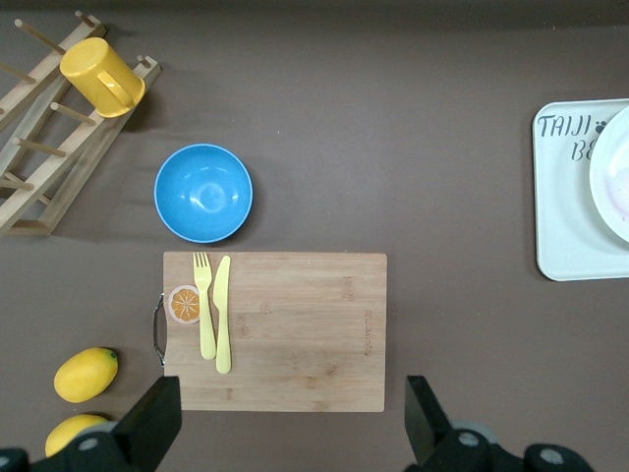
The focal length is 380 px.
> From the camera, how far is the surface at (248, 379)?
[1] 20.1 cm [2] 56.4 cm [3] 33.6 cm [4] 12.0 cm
[2] 56.4 cm
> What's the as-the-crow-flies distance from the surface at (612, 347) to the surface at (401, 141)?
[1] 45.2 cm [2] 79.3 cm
[1] 45.2 cm
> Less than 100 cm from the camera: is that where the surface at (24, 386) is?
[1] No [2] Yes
[2] Yes
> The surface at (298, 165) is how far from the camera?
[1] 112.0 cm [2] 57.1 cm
[2] 57.1 cm
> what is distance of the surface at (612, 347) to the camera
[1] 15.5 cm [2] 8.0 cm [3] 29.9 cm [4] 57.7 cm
[4] 57.7 cm
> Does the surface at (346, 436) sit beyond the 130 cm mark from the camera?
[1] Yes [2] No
[2] No
